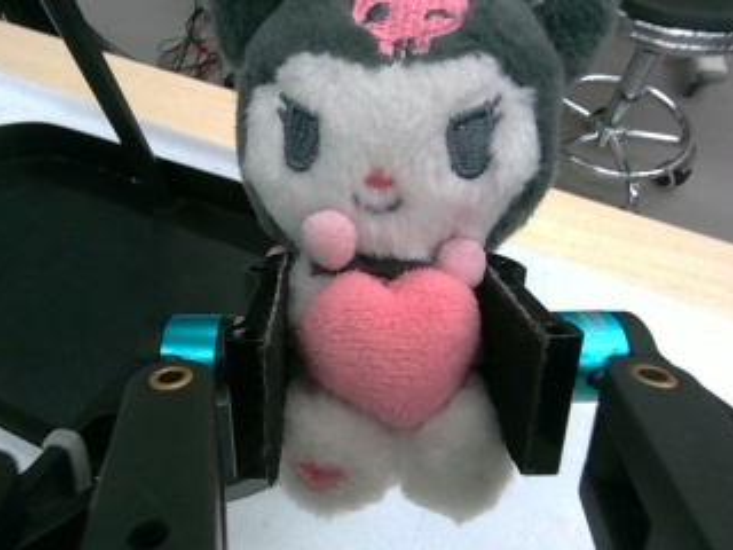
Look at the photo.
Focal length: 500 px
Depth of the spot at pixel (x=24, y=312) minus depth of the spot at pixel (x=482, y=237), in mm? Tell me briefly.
Approximately 156 mm.
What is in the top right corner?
A wheeled stool with a chrome base
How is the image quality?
The image is evenly lit but a little soft and low in resolution.
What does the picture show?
A robot gripper holds a plush character with a pink heart above a white and wood-toned surface, with a black tray to the left.
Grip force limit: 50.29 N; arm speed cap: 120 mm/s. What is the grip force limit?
The grip force limit is 50.29 N.
